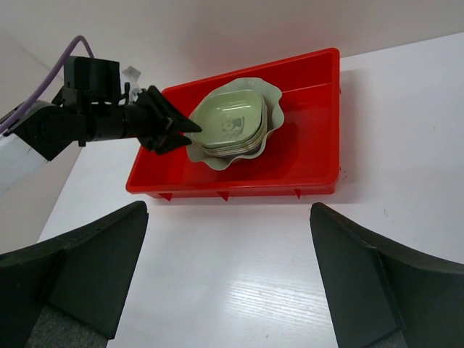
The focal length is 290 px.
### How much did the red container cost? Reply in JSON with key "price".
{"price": "can't tell from the photo"}

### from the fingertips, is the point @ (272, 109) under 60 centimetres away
Yep

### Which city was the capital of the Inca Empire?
Cusco was the capital of the Inca Empire.

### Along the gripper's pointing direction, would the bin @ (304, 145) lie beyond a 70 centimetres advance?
Nope

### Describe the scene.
A black robot gripper with a purple cable reaches in from the left over a container on a white surface. Inside the container is a pale green, rounded item with a wavy edge. Two dark gripper fingers show at the bottom of the view.

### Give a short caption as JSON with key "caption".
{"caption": "A robot gripper reaches toward a pale green item in a red bin"}

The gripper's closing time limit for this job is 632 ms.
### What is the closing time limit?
632 ms

